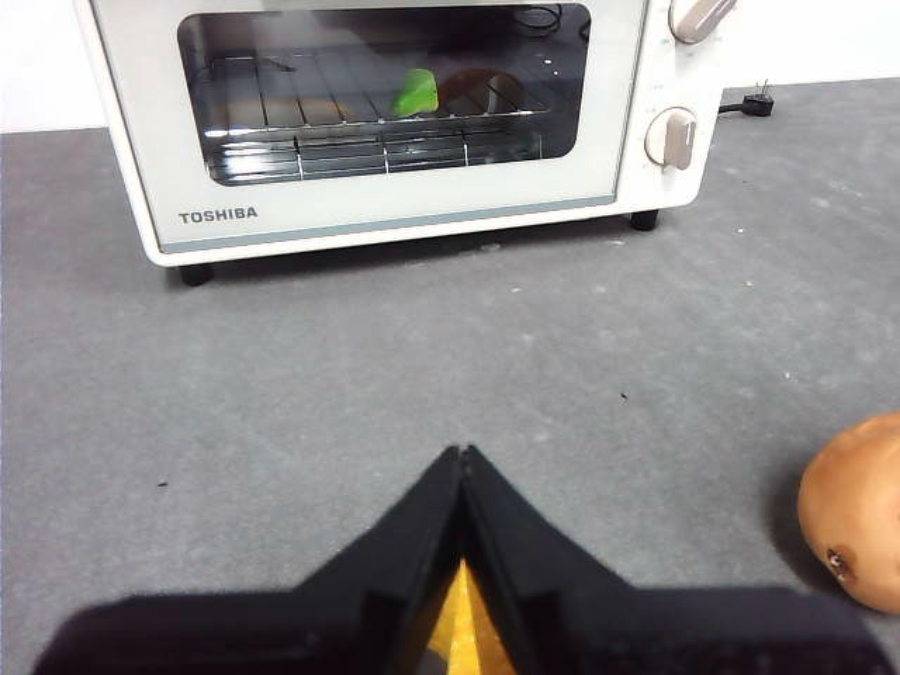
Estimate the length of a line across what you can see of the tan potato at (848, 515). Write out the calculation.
True span ≈ 6.0 cm
Edges: (848, 428), (848, 595)
Span in pixels = 595 - 428 = 167 px
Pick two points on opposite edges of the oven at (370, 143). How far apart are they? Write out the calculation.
True span ≈ 35.8 cm
Edges: (113, 143), (710, 143)
Span in pixels = 710 - 113 = 597 px
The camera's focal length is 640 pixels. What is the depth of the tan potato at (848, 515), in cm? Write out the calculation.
Distance = focal length · true span / span in pixels = 640 · 6.0 / 167 = 23.0 cm
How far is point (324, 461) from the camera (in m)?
0.286
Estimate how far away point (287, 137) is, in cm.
35.7
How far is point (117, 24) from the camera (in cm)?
30.0
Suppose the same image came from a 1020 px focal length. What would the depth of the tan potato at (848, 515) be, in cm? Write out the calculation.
Distance = focal length · true span / span in pixels = 1020 · 6.0 / 167 = 36.6 cm
